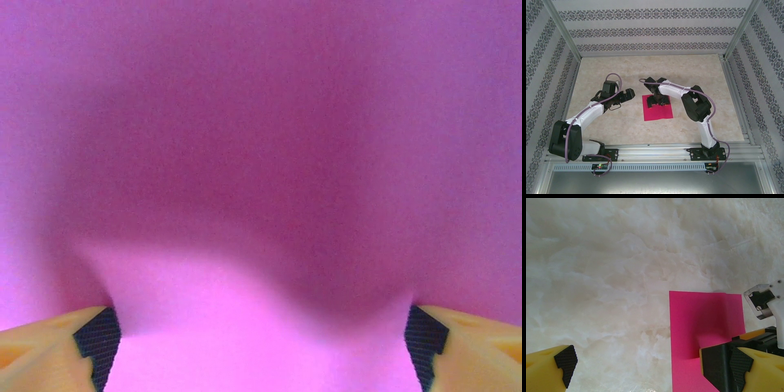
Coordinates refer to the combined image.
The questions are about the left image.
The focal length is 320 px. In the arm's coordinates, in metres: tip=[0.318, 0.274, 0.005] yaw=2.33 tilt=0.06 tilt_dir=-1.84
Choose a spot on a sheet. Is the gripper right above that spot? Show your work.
Sheet: at (261, 122)
Where the gripper would land: (263, 320)
Gap right in the picture ≈ -0.001 m
Gap up in the picture ≈ 0.057 m
Picture right, in the arm's axes = (cos(yaw), sin(yaw)) = (cos(2.33), sin(2.33)) = (-0.688, 0.725)
Picture up, in the arm's axes = (-sin(yaw), cos(yaw)) = (-0.725, -0.688)
Move = gap right × picture right + gap up × picture up = -0.001 × (-0.688, 0.725) + 0.057 × (-0.725, -0.688) = (-0.041, -0.040) m
Target = tip + move = (0.318, 0.274) + (-0.041, -0.040) = (0.277, 0.234) m
Length of the move = √((-0.041)² + (-0.040)²) = 0.057 m
Lined up (within 0.02 m)? 0.057 ≥ 0.02, so no
